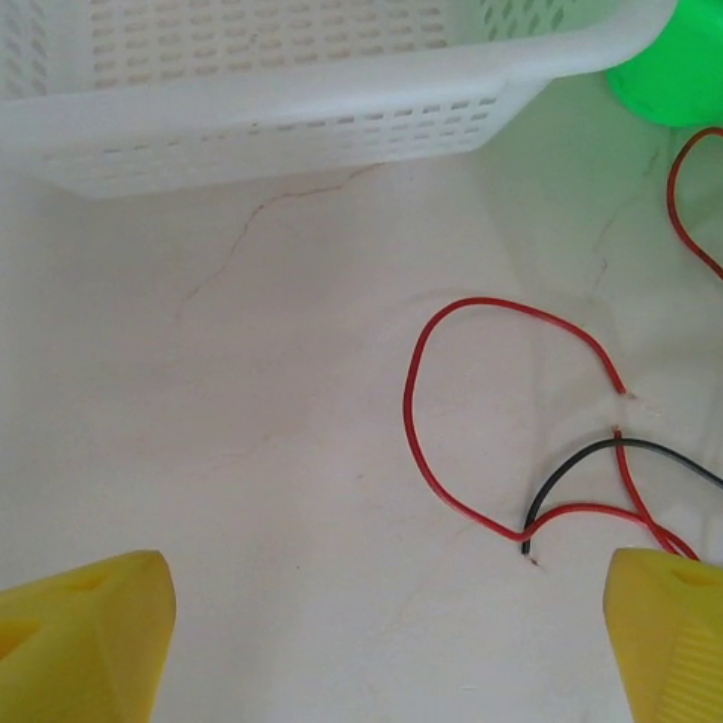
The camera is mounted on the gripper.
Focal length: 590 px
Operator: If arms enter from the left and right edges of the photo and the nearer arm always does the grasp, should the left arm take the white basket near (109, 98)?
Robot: yes
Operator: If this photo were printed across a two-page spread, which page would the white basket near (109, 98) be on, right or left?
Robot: left
